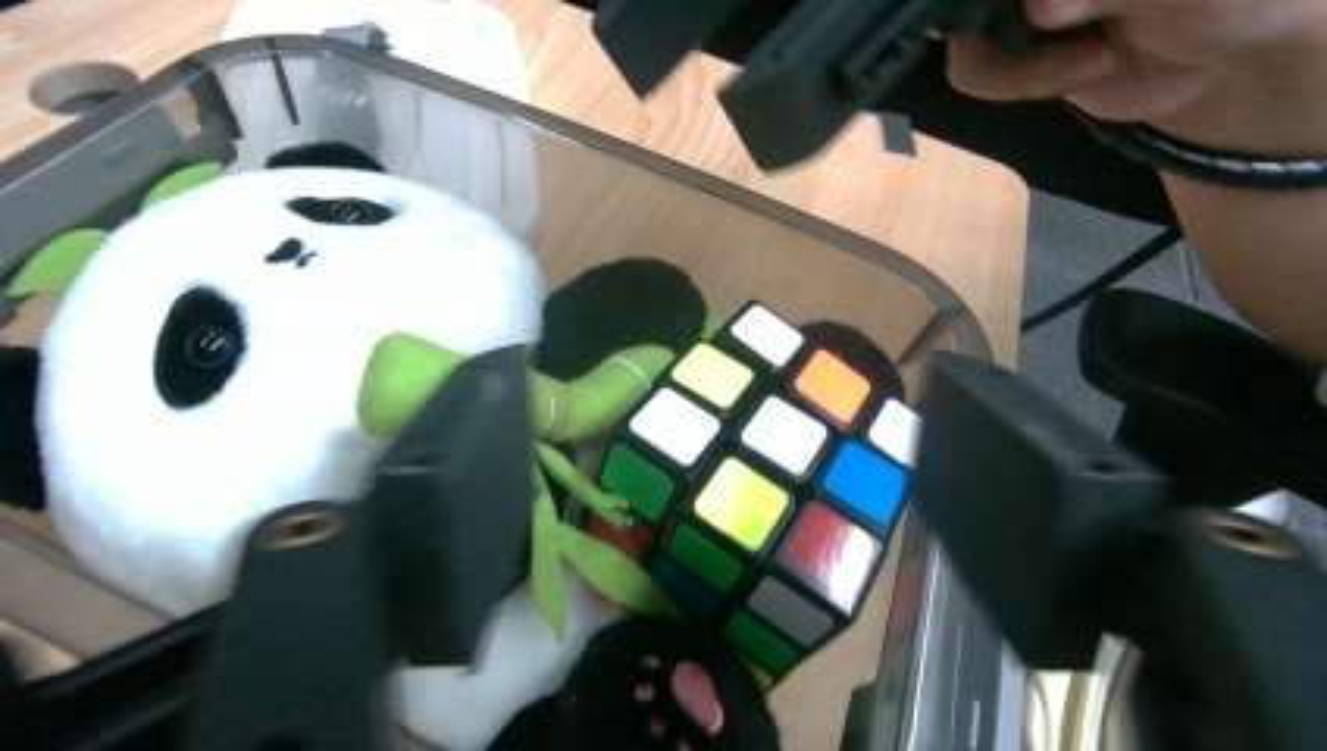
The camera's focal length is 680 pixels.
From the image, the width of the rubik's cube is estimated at 2 in.
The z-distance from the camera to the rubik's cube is 5 in.
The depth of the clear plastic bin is 7 in.
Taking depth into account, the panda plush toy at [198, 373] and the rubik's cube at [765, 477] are 5 in apart.
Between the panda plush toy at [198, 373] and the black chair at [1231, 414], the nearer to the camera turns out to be the panda plush toy.
